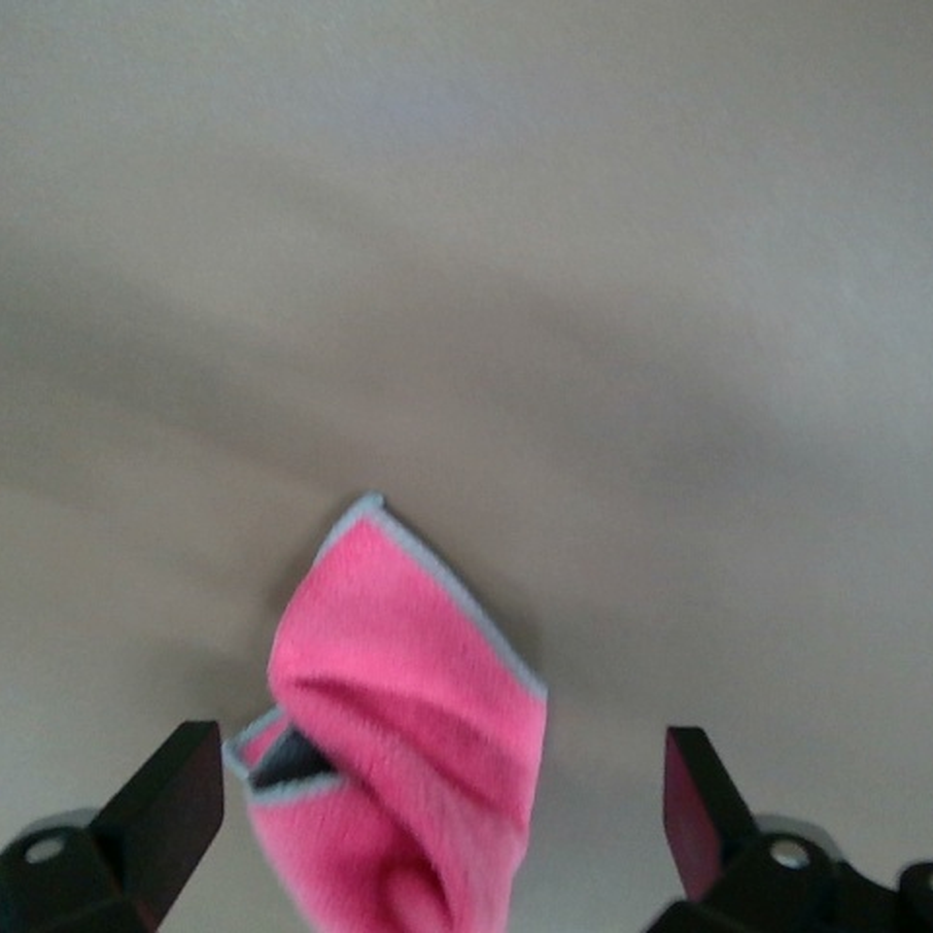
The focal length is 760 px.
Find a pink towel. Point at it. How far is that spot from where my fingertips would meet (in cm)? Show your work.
Where the fingertips would meet: at (451, 743), depth ≈ 16.4 cm
Pink towel: at (389, 768), depth ≈ 23.9 cm
Ahead = object depth − fingertip depth = 23.9 − 16.4 = 7.5 cm
Right of the fingertips ≈ -2.5 cm
Down from the fingertips ≈ 3.6 cm
Total distance = √(ahead² + right² + down²) = √(7.5² + (-2.5)² + 3.6²) = 8.7 cm
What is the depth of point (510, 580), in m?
0.268
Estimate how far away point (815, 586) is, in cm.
27.7
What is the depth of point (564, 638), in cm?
27.8
